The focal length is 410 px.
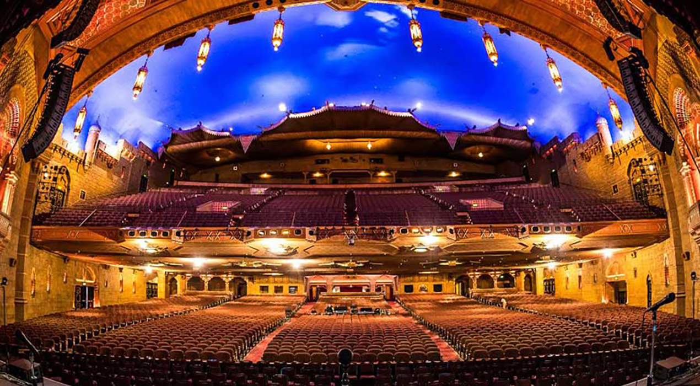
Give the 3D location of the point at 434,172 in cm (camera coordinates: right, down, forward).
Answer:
(801, -197, 3900)

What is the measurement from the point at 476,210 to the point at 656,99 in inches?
393

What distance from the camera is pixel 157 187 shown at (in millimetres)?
33062

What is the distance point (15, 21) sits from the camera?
617 centimetres

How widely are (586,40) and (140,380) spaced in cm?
1609

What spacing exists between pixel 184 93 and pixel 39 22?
65.9 feet

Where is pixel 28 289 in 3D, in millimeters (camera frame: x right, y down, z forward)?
(-12557, 3755, 15984)

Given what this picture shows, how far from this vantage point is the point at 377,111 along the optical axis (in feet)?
101

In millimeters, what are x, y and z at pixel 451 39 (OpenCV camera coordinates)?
(6940, -10475, 27938)

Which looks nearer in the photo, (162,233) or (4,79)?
(4,79)

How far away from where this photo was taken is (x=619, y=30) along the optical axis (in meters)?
10.3

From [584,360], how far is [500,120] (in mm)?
28086

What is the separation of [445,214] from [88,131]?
773 inches

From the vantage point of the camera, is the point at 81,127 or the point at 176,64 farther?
the point at 176,64

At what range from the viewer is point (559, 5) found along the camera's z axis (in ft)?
43.2

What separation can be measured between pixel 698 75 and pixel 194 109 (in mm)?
31083

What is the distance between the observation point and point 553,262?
27.9 metres

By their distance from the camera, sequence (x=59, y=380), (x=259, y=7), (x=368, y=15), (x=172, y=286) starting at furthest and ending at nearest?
(x=172, y=286) > (x=368, y=15) > (x=259, y=7) > (x=59, y=380)

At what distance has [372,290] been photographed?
3291 centimetres

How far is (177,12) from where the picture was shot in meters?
13.7

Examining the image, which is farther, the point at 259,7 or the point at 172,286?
the point at 172,286

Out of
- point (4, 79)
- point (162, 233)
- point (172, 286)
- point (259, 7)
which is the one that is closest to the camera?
point (4, 79)

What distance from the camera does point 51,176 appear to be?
19109mm
